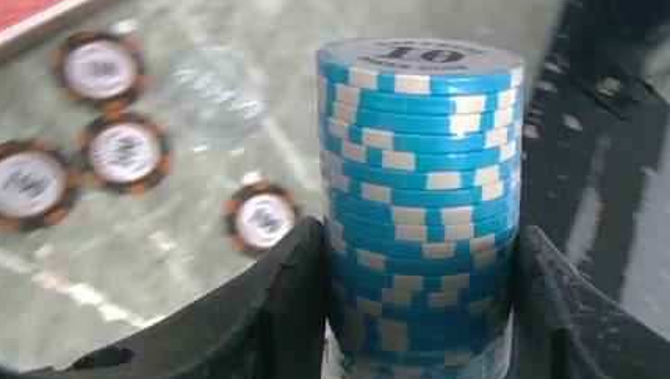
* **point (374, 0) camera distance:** 41.0 cm.
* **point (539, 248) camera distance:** 11.7 cm.
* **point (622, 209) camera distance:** 45.6 cm.
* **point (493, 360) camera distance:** 13.2 cm.
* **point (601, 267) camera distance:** 43.5 cm.
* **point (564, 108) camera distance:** 45.3 cm.
